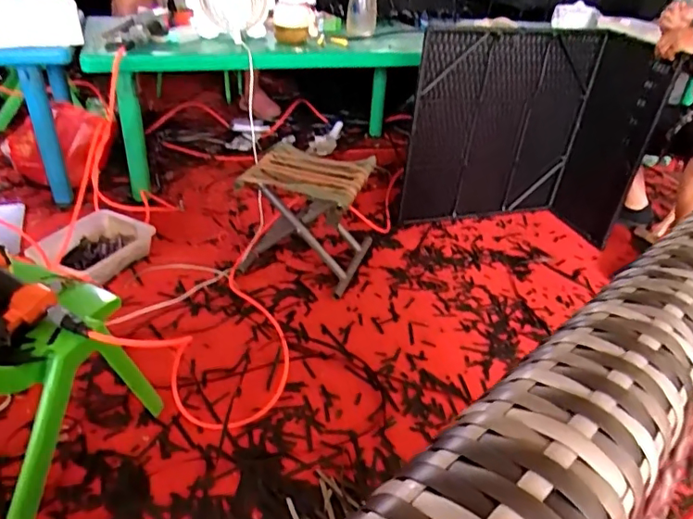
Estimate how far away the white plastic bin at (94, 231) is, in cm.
142.7
